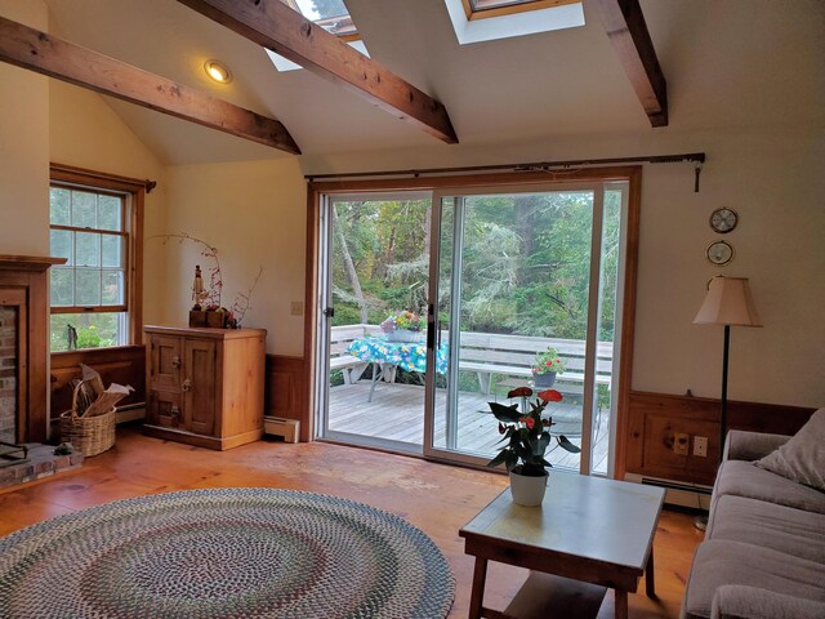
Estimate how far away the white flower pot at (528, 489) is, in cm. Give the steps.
Opposite edges: (509, 487), (546, 487)
Actual size ~ 14.0 cm
Apparent size = 546 - 509 = 37 px
Focal length ~ 590 px
Depth = focal length * actual size / apparent size = 590 * 14.0 / 37 = 223.2 cm
